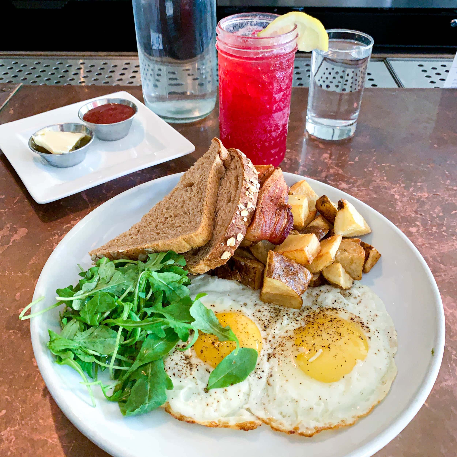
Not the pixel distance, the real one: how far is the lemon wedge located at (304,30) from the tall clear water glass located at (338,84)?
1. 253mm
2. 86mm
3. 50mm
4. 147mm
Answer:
2
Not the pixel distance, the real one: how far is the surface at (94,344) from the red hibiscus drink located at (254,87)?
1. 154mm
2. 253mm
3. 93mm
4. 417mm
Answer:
2
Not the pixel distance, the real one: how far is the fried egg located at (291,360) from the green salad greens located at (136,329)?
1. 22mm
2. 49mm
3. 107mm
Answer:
3
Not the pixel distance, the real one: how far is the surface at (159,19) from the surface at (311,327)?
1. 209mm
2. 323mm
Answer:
2
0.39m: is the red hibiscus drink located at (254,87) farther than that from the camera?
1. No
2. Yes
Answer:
2
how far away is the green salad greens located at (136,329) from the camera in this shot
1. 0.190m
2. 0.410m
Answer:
2
